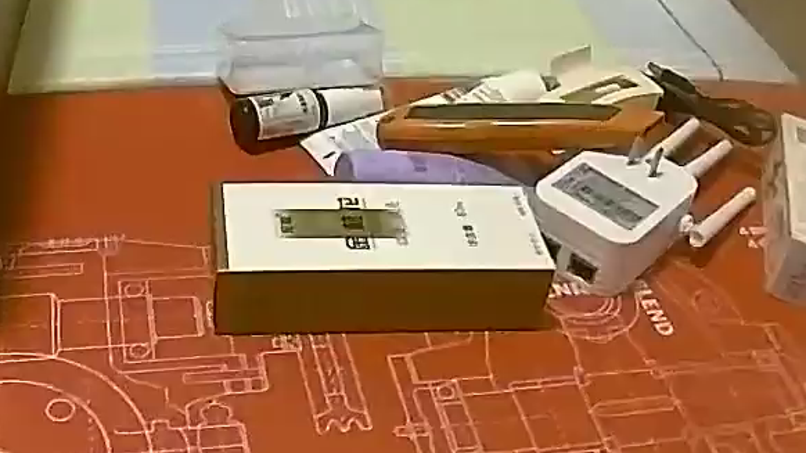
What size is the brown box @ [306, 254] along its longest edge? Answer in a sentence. It comes to about 5.6 in.
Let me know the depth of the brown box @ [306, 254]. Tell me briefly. Roughly 16.5 in from the viewpoint.
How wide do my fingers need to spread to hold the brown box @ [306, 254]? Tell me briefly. Around 2.6 in across.
